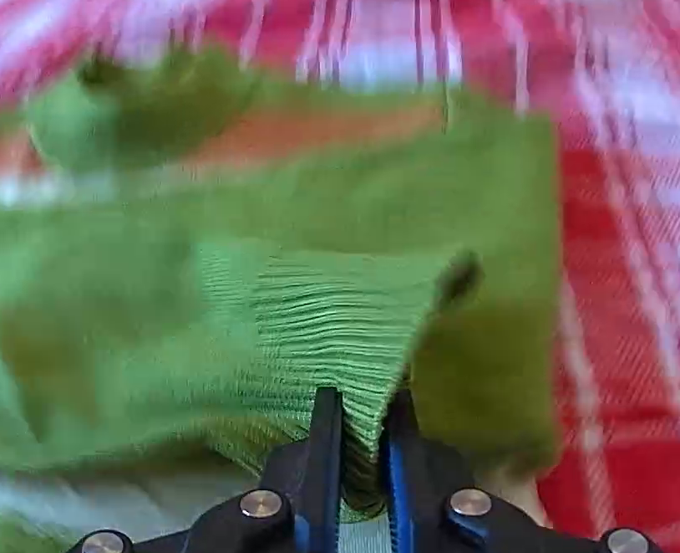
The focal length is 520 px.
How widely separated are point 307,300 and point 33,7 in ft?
1.59

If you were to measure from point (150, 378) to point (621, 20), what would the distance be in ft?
1.21

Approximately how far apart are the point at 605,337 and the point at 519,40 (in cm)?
18.8

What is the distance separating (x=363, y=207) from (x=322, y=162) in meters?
0.03

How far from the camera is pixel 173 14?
12.46 inches

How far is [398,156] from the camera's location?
20.9cm

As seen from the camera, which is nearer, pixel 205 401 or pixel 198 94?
pixel 205 401

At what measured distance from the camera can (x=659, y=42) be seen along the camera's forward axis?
0.28 metres

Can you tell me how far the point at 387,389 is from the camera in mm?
107

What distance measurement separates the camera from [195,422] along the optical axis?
0.14 m

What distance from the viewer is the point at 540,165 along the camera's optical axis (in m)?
0.19

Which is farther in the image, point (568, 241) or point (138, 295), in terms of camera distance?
point (568, 241)

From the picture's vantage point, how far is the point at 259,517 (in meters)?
0.07

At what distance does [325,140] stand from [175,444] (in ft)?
0.48

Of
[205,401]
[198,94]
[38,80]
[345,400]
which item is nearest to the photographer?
[345,400]

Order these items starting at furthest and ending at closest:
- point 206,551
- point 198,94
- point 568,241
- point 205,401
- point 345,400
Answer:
point 198,94 > point 568,241 > point 205,401 > point 345,400 > point 206,551

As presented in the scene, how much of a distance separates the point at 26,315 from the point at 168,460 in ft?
0.27

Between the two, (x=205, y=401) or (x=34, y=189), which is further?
(x=34, y=189)

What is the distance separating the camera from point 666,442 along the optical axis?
0.471 feet

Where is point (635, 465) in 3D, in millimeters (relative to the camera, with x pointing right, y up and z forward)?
(97, -63, 141)

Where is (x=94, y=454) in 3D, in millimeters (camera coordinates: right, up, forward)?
(-78, -56, 142)

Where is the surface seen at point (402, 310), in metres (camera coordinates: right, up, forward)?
(0.014, -0.008, 0.118)

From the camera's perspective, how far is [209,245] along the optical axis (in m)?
0.18
